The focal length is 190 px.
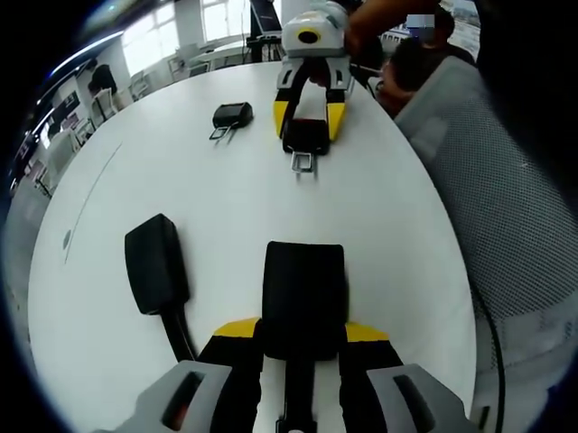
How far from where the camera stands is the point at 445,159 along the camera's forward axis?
19.1 centimetres

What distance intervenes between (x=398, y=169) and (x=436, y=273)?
12.8cm

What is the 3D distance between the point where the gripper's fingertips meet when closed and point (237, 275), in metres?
0.061

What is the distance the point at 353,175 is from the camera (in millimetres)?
189

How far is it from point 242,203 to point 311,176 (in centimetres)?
7.3

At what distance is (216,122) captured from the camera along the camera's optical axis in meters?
0.219

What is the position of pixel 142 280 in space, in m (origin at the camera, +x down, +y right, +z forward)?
(0.038, -0.120, 0.107)

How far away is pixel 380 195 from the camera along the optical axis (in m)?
0.177

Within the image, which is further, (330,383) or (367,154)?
(367,154)

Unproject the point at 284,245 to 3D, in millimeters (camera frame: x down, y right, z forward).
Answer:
(9, -9, 114)

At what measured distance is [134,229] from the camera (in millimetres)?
121

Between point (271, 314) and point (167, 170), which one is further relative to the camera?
point (167, 170)

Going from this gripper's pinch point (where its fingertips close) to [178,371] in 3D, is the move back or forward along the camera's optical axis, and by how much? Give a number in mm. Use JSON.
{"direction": "back", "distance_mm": 69}

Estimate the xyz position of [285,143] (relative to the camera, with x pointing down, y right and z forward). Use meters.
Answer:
(-0.094, -0.014, 0.193)

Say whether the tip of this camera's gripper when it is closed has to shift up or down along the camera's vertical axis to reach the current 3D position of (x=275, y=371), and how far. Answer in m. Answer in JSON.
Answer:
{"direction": "down", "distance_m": 0.040}

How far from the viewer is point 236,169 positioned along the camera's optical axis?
7.56 inches

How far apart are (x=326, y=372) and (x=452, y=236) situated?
18.1 cm

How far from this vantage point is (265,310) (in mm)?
100

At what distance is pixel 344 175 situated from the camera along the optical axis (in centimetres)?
18.9

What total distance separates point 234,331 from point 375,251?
12.2 centimetres

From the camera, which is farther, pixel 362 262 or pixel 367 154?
pixel 367 154

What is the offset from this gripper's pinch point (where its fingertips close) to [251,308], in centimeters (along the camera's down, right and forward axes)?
(-0.2, -3.8, 1.2)

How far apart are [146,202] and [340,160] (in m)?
0.234

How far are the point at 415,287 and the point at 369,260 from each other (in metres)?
0.049

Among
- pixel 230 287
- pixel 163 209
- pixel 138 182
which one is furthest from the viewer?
pixel 138 182

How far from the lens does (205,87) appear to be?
35.6cm

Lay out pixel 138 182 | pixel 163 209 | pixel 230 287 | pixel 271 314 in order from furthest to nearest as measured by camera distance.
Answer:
pixel 138 182 > pixel 163 209 > pixel 230 287 > pixel 271 314
